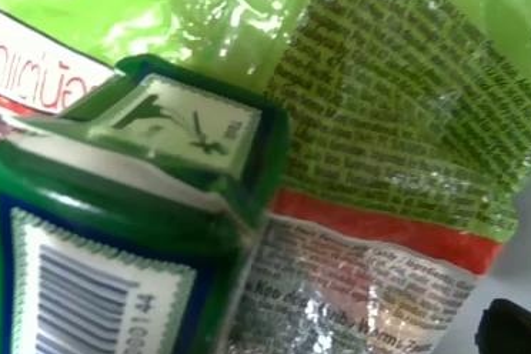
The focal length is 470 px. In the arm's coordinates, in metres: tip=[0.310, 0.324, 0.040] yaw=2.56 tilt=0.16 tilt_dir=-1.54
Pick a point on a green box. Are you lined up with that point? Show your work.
Green box: at (130, 261)
Spot straight below the gripper: (248, 325)
Offset right in the picture ≈ -0.007 m
Offset up in the picture ≈ 0.038 m
Picture right, in the arm's axes = (cos(yaw), sin(yaw)) = (cos(2.56), sin(2.56)) = (-0.836, 0.549)
Picture up, in the arm's axes = (-sin(yaw), cos(yaw)) = (-0.549, -0.836)
Move = offset right × picture right + offset up × picture up = -0.007 × (-0.836, 0.549) + 0.038 × (-0.549, -0.836) = (-0.015, -0.036) m
Target = tip + move = (0.310, 0.324) + (-0.015, -0.036) = (0.295, 0.288) m
Length of the move = √((-0.015)² + (-0.036)²) = 0.039 m
Lined up (within 0.02 m)? 0.039 ≥ 0.02, so no
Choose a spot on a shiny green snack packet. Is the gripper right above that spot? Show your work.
Shiny green snack packet: at (394, 90)
Spot straight below the gripper: (248, 325)
Offset right in the picture ≈ 0.025 m
Offset up in the picture ≈ 0.050 m
Picture right, in the arm's axes = (cos(yaw), sin(yaw)) = (cos(2.56), sin(2.56)) = (-0.836, 0.549)
Picture up, in the arm's axes = (-sin(yaw), cos(yaw)) = (-0.549, -0.836)
Move = offset right × picture right + offset up × picture up = 0.025 × (-0.836, 0.549) + 0.050 × (-0.549, -0.836) = (-0.048, -0.028) m
Target = tip + move = (0.310, 0.324) + (-0.048, -0.028) = (0.262, 0.296) m
Length of the move = √((-0.048)² + (-0.028)²) = 0.056 m
Lined up (within 0.02 m)? 0.056 ≥ 0.02, so no
